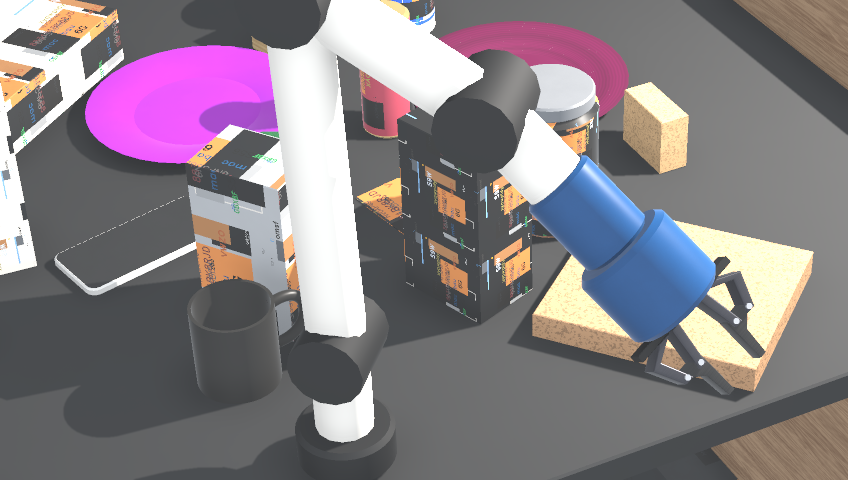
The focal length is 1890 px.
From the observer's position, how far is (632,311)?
1.322m

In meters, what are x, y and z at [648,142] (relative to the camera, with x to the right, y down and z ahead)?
(0.219, -0.095, 1.843)

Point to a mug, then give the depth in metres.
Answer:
(239, 352), 1.557 metres

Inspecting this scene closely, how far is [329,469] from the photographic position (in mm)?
1490

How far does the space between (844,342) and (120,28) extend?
0.918m

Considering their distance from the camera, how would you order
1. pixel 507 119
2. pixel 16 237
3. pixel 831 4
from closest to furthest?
pixel 507 119, pixel 16 237, pixel 831 4

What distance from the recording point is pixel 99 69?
6.633 feet

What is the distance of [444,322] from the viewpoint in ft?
5.470

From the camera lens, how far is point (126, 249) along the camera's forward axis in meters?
1.761

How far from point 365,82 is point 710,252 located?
40.3 cm

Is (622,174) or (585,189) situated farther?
(622,174)

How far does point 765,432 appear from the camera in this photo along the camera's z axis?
7.667 feet

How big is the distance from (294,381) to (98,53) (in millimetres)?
683

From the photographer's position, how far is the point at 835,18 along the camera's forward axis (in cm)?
193.6

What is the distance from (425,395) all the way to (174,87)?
572 mm

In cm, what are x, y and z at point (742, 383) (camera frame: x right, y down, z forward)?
(26.6, 12.0, 157.5)

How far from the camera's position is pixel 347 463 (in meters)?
1.484

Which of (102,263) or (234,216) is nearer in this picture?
(234,216)

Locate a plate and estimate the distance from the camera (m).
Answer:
(182, 101), 1.978 m
